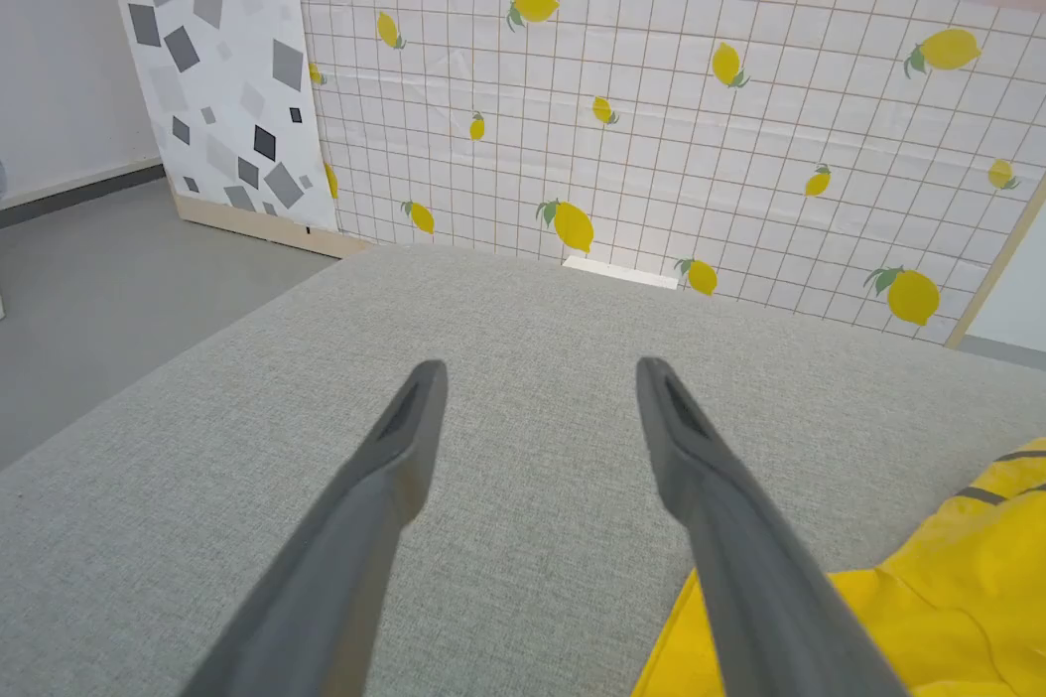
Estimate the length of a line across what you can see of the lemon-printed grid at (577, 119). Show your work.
Physical size: about 120.1 cm
Edge pixels: (327, 84), (1038, 184)
Size in pixels = sqrt((1038 - 327)^2 + (184 - 84)^2) = 718 px
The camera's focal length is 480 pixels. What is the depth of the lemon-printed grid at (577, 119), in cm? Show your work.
Distance = focal length * physical size / size in pixels = 480 * 120.1 / 718 = 80.3 cm
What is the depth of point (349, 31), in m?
0.89
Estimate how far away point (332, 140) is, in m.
1.02
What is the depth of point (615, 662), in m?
0.17
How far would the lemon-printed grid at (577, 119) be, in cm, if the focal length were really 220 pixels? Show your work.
Distance = focal length * physical size / size in pixels = 220 * 120.1 / 718 = 36.8 cm
